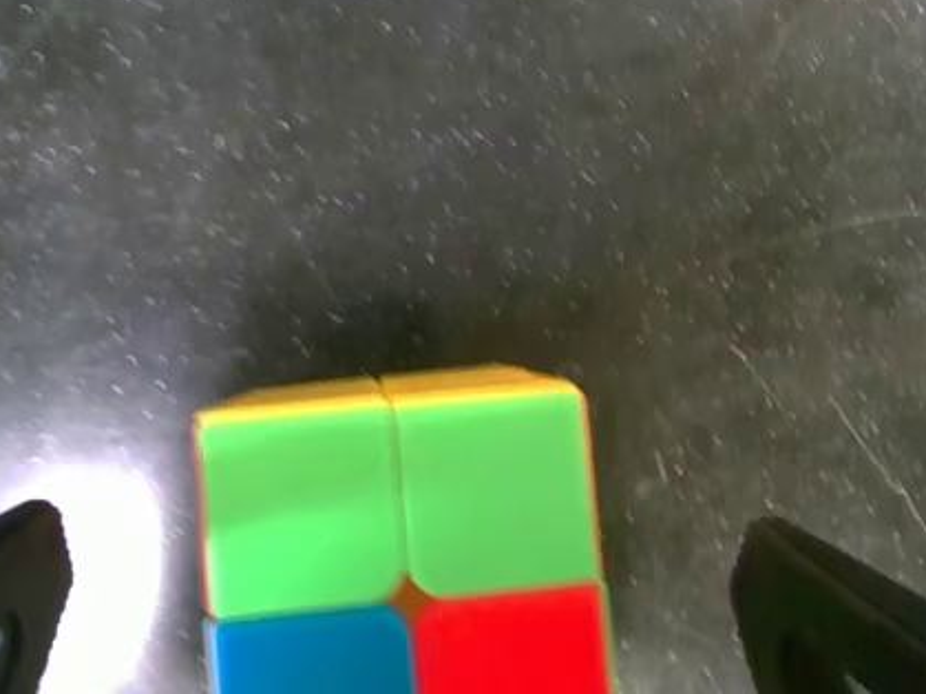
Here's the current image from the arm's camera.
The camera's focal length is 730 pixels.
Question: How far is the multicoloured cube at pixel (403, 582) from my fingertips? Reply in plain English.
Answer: The distance separating the multicoloured cube at pixel (403, 582) from the fingertips is 0.009 m.

